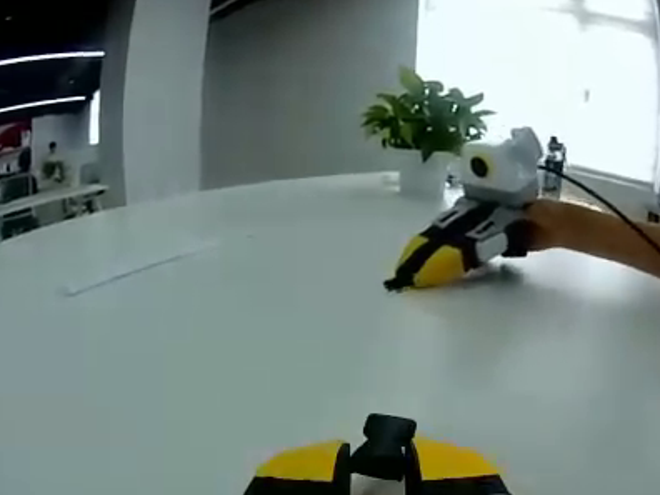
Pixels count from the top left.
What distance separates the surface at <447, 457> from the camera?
About 82 mm.
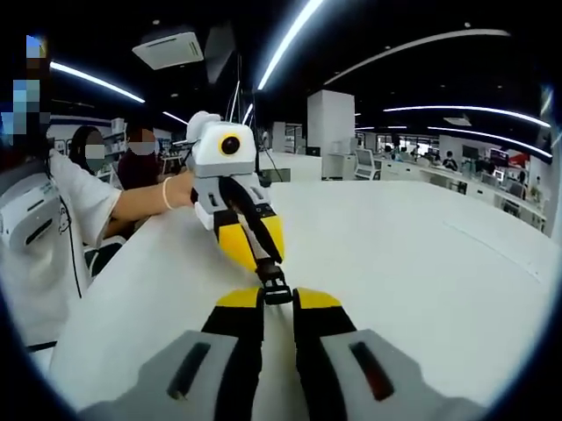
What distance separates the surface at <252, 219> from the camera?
About 183 mm.
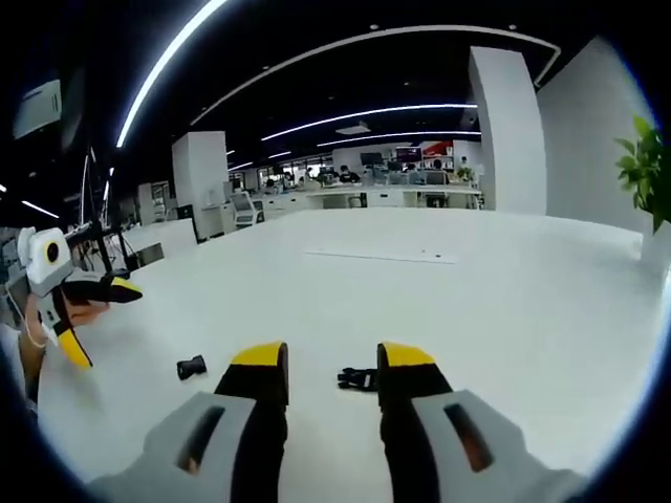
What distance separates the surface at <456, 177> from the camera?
About 4135 mm.
